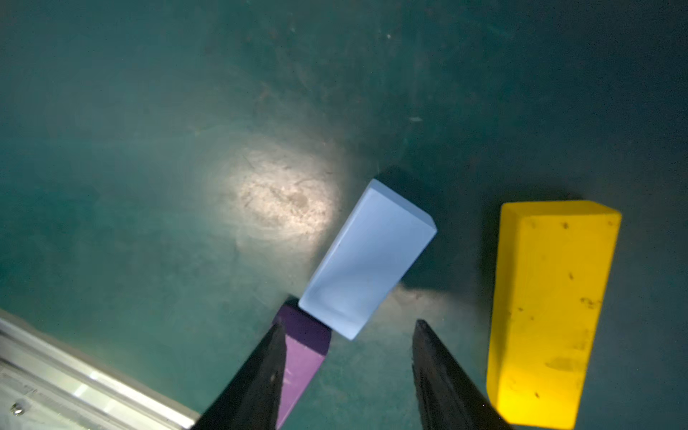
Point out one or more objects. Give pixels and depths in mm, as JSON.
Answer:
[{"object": "purple block", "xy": [305, 347], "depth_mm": 106}]

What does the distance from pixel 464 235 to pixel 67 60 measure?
0.185 metres

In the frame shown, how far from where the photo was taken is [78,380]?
170 mm

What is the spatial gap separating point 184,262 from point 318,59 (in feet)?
0.373

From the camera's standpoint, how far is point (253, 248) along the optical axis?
0.116 meters

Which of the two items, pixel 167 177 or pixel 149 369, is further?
pixel 149 369

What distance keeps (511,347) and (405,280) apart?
4.6cm

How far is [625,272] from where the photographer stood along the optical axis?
0.094 m

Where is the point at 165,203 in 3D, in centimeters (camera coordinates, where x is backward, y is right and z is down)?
(-11.7, -8.6, -0.1)

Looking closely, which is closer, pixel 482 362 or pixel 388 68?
pixel 388 68

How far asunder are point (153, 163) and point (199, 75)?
0.046 meters

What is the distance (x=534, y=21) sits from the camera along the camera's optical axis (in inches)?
3.03

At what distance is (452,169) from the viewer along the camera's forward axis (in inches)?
3.67

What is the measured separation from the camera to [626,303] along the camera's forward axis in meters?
0.097

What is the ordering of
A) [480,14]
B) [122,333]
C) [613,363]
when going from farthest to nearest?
[122,333]
[613,363]
[480,14]

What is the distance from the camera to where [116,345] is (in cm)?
15.3

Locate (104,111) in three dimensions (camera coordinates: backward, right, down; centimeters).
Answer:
(-10.9, -10.8, -4.0)

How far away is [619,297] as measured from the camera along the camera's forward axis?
0.317 feet
